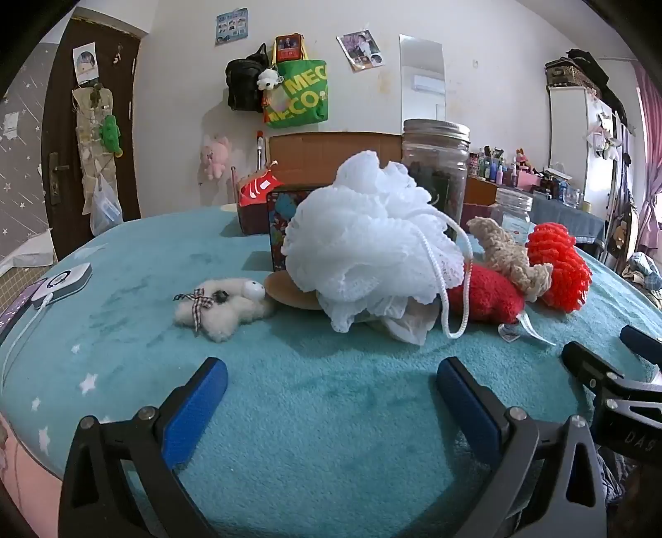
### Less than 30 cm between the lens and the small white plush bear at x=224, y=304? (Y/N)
Y

